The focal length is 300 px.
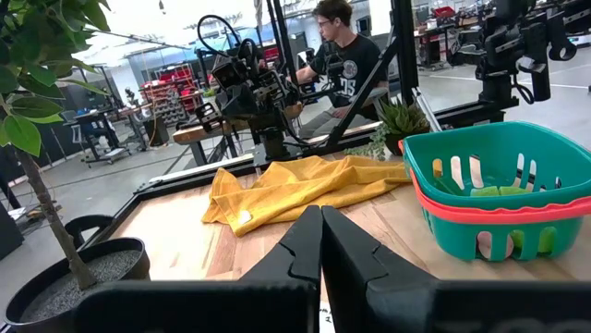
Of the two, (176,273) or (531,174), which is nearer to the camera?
(531,174)

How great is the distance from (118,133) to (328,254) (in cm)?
584.9

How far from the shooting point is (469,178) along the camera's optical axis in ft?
1.533

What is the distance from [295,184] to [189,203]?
265mm

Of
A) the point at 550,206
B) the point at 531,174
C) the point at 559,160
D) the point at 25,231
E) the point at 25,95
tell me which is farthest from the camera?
the point at 25,231

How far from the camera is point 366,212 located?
471mm

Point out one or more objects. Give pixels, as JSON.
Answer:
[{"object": "person", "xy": [343, 58]}]

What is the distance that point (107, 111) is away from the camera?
4.585 metres

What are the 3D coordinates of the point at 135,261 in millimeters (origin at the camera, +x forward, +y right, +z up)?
(321, -175, -100)

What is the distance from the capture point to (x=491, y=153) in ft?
1.461

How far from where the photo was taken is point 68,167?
5252 mm

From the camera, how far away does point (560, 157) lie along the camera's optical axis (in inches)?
12.72

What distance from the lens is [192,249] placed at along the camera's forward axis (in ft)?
1.598

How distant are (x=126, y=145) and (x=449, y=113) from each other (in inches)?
206.74

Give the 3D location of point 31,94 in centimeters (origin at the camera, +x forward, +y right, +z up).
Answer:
(23.2, -20.8, 5.8)

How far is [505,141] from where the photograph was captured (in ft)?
1.397

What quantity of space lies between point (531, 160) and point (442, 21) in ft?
17.487

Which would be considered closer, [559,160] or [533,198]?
[533,198]
